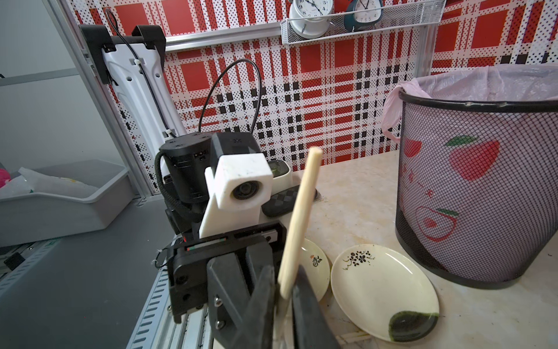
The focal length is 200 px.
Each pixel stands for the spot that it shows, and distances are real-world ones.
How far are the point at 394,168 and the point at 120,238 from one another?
838 millimetres

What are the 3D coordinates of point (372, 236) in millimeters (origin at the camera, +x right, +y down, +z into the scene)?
(199, 130, 423)

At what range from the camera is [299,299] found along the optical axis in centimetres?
7.5

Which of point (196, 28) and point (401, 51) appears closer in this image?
point (196, 28)

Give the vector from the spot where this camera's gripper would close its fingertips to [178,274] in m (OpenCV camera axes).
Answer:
(-0.074, 0.018, 0.044)

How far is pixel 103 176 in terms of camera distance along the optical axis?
665 millimetres

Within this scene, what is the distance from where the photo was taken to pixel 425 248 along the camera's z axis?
336mm

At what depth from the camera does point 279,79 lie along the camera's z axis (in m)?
0.640

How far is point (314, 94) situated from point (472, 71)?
0.410 metres

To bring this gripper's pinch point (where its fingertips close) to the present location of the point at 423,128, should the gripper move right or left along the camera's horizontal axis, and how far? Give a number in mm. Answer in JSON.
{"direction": "right", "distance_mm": 200}

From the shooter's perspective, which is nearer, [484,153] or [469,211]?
[484,153]

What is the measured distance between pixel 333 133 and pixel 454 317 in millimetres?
575

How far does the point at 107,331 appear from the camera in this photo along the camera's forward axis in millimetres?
322

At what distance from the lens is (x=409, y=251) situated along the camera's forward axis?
372 millimetres

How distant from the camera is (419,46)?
67.1 cm

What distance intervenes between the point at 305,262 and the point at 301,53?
568mm

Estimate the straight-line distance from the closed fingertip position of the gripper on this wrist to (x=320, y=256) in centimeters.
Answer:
31.2

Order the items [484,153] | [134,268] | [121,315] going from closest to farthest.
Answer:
[484,153] < [121,315] < [134,268]

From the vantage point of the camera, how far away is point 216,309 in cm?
14.2

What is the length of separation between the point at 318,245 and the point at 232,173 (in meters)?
0.353

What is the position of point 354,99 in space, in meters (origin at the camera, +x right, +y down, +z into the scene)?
(0.270, -0.244, 0.711)

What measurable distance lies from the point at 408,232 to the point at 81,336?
0.585m

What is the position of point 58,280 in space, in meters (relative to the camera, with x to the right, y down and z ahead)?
(-0.486, 0.221, 0.426)

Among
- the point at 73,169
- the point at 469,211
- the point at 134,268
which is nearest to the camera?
the point at 469,211

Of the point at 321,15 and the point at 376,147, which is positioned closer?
the point at 321,15

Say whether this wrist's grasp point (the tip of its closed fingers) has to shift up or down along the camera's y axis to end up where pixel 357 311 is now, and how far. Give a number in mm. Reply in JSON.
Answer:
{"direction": "down", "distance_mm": 148}

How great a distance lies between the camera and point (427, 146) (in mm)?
275
